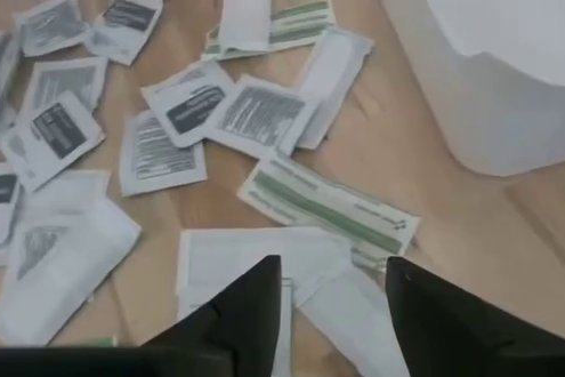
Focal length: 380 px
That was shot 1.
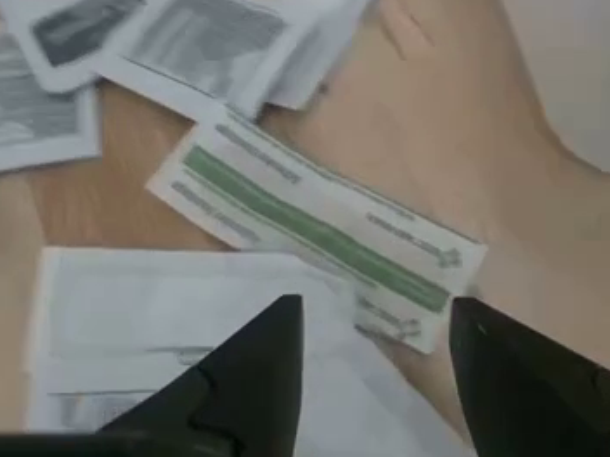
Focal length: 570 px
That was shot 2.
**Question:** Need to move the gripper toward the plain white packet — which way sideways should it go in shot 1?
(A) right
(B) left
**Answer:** B

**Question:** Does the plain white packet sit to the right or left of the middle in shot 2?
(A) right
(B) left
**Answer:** B

